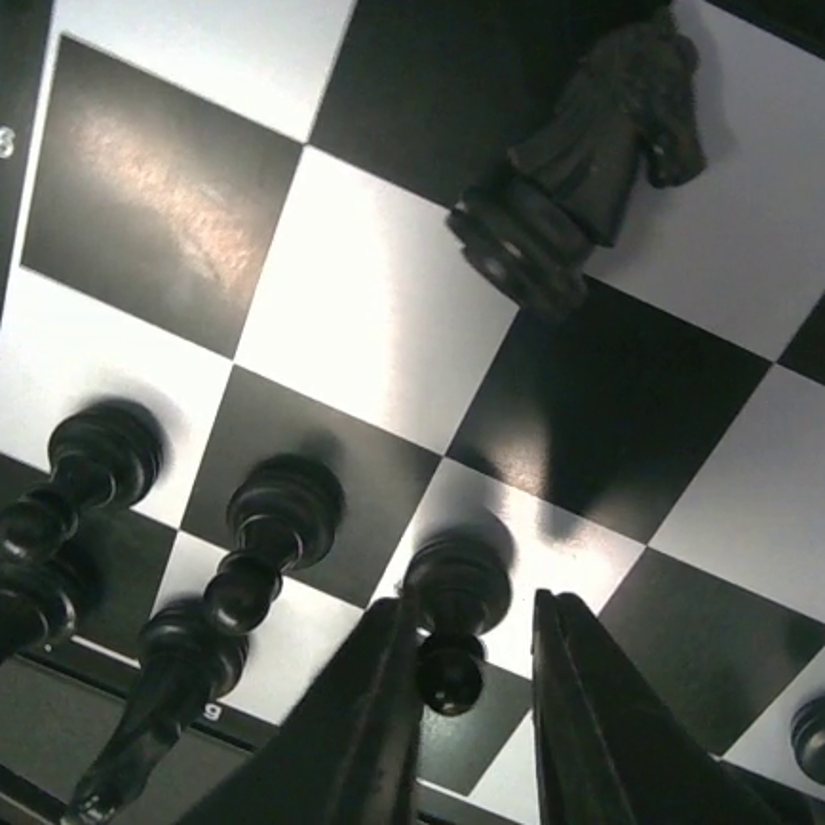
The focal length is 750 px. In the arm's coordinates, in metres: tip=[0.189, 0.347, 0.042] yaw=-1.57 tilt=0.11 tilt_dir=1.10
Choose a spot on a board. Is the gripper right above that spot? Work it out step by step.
Board: pixel (215, 128)
Going straight down, the gripper lands at: (475, 631)
Gap right in the picture ≈ -0.033 m
Gap up in the picture ≈ 0.060 m
Picture right, in the arm's axes = (cos(yaw), sin(yaw)) = (cos(-1.57), sin(-1.57)) = (0.001, -1.000)
Picture up, in the arm's axes = (-sin(yaw), cos(yaw)) = (1.000, 0.001)
Move = gap right × picture right + gap up × picture up = -0.033 × (0.001, -1.000) + 0.060 × (1.000, 0.001) = (0.060, 0.033) m
Goal = tip + move = (0.189, 0.347) + (0.060, 0.033) = (0.249, 0.380) m
Length of the move = √(0.060² + 0.033²) = 0.068 m
Lined up (within 0.02 m)? 0.068 ≥ 0.02, so no
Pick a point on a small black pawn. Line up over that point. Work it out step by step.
Small black pawn: pixel (105, 451)
Going straight down, the gripper lands at: (475, 631)
Gap right in the picture ≈ -0.052 m
Gap up in the picture ≈ 0.018 m
Picture right, in the arm's axes = (cos(yaw), sin(yaw)) = (cos(-1.57), sin(-1.57)) = (0.001, -1.000)
Picture up, in the arm's axes = (-sin(yaw), cos(yaw)) = (1.000, 0.001)
Move = gap right × picture right + gap up × picture up = -0.052 × (0.001, -1.000) + 0.018 × (1.000, 0.001) = (0.018, 0.052) m
Goal = tip + move = (0.189, 0.347) + (0.018, 0.052) = (0.207, 0.399) m
Length of the move = √(0.018² + 0.052²) = 0.055 m
Lined up to begin with (within 0.02 m)? 0.055 ≥ 0.02, so no
